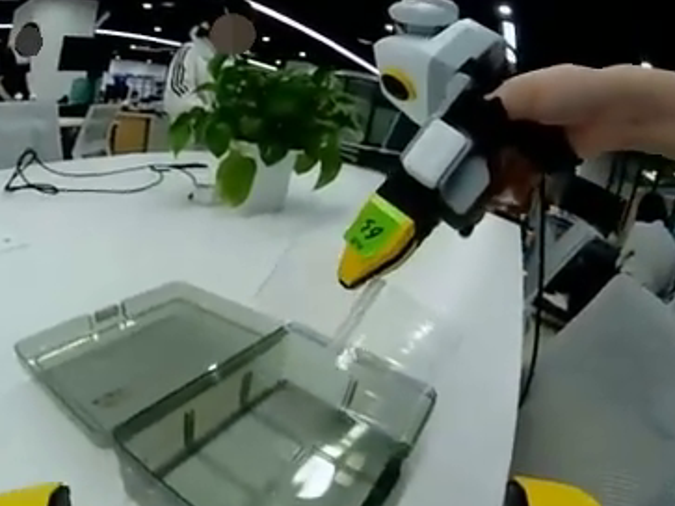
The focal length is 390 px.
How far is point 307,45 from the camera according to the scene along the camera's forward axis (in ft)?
16.148

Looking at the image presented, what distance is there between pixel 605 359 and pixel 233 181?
58.6cm

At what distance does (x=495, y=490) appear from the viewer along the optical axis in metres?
0.220

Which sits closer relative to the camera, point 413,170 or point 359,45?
point 413,170

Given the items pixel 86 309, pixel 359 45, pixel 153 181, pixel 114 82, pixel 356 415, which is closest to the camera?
pixel 356 415

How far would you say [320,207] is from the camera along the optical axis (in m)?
0.870

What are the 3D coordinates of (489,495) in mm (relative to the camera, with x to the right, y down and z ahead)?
(110, 157, 214)

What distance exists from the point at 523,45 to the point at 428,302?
4.640 m

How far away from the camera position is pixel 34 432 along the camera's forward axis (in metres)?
0.161

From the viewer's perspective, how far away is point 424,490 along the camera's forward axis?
20.9cm

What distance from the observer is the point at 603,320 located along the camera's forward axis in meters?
0.328

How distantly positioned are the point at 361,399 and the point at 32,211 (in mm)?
586

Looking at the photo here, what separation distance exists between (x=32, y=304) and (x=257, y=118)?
18.46 inches

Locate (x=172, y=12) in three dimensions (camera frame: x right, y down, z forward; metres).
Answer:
(-2.019, -3.333, 4.192)

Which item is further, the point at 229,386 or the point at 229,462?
the point at 229,386

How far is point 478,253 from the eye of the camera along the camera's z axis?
864 millimetres

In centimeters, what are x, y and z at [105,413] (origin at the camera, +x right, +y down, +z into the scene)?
(-12.1, 8.2, 16.6)

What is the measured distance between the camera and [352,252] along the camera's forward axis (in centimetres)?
19.9

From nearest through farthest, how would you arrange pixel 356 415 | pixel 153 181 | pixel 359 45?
pixel 356 415 < pixel 153 181 < pixel 359 45

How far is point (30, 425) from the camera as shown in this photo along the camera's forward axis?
0.541ft

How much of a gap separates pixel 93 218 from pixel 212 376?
449 mm

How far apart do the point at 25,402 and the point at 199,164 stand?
0.976 meters

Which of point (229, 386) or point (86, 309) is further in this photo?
point (86, 309)
